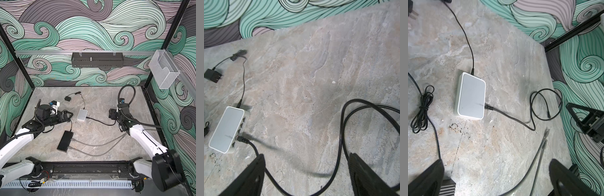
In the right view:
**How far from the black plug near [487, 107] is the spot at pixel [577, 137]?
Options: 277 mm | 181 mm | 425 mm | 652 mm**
652 mm

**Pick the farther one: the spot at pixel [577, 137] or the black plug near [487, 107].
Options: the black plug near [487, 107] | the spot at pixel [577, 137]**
the spot at pixel [577, 137]

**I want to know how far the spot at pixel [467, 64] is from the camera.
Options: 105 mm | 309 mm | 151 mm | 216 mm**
309 mm

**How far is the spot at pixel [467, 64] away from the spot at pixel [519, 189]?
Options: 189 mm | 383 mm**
383 mm

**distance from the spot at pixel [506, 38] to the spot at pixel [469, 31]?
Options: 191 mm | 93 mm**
191 mm

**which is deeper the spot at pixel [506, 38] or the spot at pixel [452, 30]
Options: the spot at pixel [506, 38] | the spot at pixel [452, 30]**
the spot at pixel [506, 38]

